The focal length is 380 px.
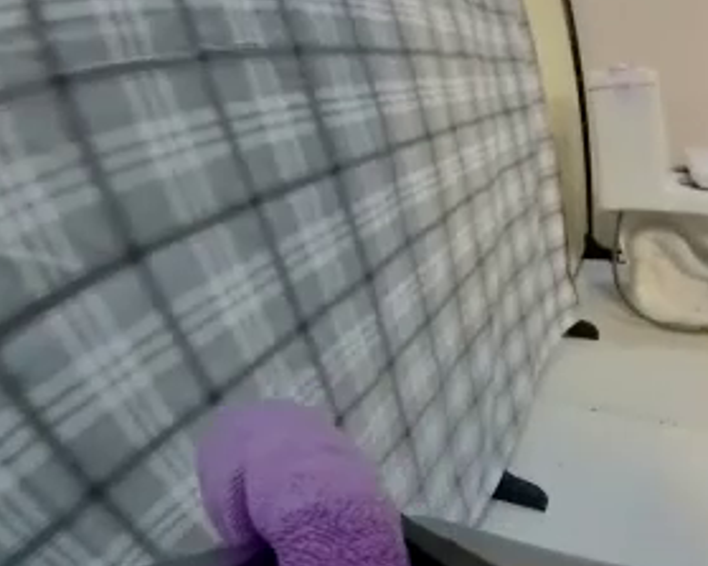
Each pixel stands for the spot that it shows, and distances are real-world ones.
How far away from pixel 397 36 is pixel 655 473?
789mm

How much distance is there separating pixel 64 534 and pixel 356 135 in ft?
0.977

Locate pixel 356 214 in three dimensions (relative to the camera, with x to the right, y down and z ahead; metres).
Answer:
(0.002, -0.050, 0.276)

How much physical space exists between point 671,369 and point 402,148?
884mm

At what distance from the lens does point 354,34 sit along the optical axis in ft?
0.945

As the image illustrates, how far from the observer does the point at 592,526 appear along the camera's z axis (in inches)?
19.56

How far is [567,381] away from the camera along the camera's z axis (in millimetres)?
838

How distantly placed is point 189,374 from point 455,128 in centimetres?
38.8

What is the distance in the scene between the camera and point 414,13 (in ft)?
1.219

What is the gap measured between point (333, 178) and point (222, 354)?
0.141 metres

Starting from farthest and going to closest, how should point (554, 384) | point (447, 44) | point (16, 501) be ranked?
point (554, 384) → point (447, 44) → point (16, 501)

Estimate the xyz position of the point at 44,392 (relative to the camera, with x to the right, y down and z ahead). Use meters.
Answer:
(-0.121, 0.039, 0.119)

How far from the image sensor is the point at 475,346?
0.439 m

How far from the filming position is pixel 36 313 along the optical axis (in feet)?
0.395

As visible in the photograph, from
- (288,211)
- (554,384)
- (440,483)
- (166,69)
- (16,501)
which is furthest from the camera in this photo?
(554,384)

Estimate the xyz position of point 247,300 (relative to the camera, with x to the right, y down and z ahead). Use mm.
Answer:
(-57, 9, 199)

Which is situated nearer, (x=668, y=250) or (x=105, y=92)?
(x=105, y=92)

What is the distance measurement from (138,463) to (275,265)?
127 mm

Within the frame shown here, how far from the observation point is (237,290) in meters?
0.195

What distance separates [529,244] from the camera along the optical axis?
0.651 meters

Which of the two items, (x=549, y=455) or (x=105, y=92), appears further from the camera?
(x=549, y=455)

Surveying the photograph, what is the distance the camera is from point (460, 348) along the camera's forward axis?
1.330 ft

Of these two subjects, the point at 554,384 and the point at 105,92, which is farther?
the point at 554,384
